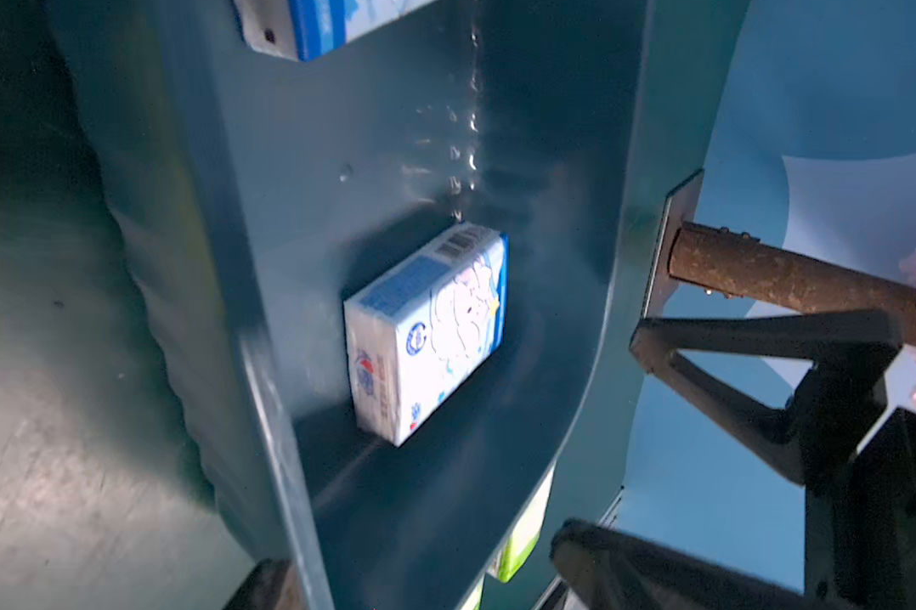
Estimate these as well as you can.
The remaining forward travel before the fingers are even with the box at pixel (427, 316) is 0.100 m.
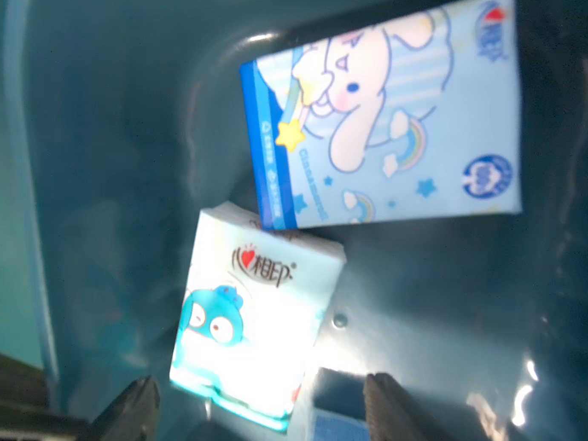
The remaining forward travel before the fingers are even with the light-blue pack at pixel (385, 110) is 0.023 m.
